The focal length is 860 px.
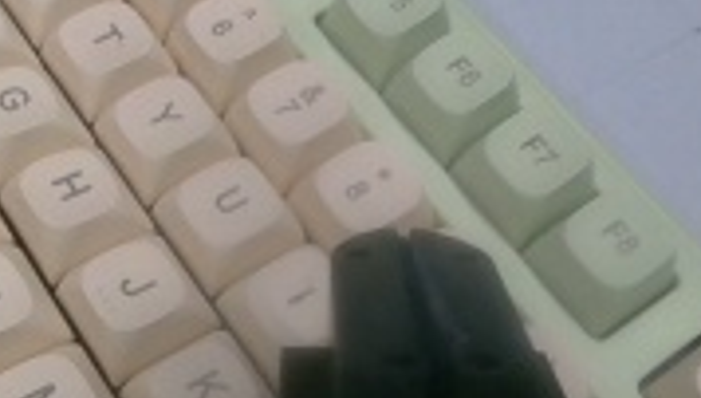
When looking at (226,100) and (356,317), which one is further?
(226,100)

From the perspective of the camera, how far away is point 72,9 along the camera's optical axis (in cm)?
14.8

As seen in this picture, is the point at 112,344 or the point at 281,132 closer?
the point at 112,344

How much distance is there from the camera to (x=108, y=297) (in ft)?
0.388

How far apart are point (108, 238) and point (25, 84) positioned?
3.1 cm

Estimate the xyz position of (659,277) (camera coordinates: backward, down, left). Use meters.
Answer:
(-0.133, 0.012, -0.048)

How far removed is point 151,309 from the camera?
118 millimetres

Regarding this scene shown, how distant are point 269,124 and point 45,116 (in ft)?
0.114

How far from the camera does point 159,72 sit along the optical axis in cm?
14.3

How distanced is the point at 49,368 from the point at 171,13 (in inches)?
2.63

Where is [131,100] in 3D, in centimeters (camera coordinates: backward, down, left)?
(-13.8, -1.5, 3.5)

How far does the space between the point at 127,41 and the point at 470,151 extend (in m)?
0.059

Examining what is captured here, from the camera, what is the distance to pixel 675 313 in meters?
0.136

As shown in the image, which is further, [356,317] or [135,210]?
[135,210]

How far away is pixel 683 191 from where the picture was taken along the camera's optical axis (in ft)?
0.637

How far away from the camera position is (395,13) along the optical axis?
5.95 inches

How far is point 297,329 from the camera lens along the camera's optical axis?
12.0 cm
